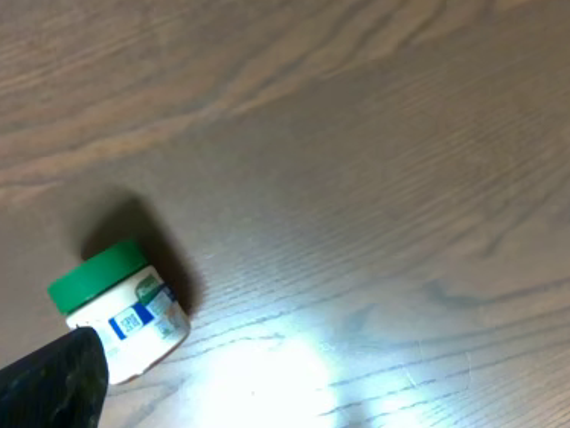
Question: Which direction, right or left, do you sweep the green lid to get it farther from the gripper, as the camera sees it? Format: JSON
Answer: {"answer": "left"}

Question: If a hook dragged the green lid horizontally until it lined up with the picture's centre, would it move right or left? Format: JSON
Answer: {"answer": "right"}

